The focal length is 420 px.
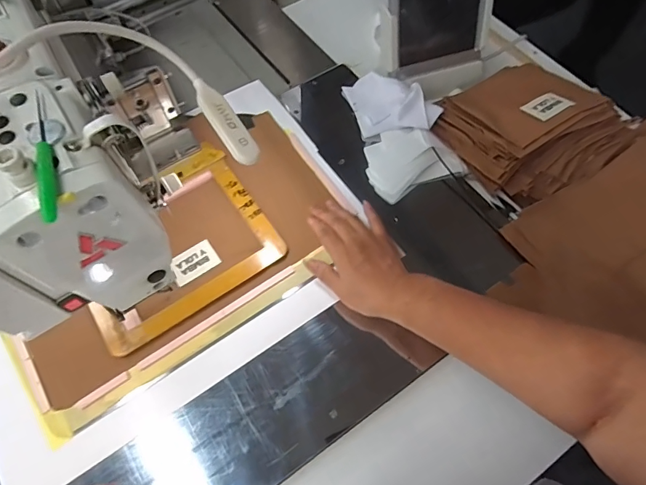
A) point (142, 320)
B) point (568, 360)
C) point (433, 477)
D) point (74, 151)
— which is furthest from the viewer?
point (142, 320)

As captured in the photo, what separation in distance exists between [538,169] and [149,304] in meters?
0.523

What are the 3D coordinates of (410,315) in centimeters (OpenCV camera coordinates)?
(9.3, 7.8, 44.7)

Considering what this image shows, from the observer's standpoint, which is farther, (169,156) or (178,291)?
(169,156)

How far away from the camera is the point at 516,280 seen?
530 millimetres

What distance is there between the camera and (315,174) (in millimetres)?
602

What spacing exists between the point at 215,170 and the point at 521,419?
1.595ft

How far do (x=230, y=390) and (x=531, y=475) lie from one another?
0.320m

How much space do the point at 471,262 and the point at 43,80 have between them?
1.792 feet

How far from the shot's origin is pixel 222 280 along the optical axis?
1.752 ft

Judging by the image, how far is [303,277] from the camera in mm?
531

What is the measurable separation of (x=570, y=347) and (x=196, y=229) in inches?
17.53

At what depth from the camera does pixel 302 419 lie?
46.3 cm

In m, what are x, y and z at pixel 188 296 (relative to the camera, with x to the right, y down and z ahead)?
(-0.167, 0.066, 0.525)

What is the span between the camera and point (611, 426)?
312 millimetres

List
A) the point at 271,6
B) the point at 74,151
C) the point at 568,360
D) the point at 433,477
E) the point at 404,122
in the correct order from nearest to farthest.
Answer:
1. the point at 74,151
2. the point at 568,360
3. the point at 433,477
4. the point at 404,122
5. the point at 271,6

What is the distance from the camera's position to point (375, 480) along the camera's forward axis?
0.459m

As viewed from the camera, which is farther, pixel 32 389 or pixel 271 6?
pixel 271 6

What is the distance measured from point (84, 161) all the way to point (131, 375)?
284 millimetres

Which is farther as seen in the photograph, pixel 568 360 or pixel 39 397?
pixel 39 397

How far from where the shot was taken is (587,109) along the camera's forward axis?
21.84 inches

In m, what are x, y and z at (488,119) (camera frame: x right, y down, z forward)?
(0.224, -0.166, 0.573)

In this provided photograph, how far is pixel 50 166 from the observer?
0.942ft
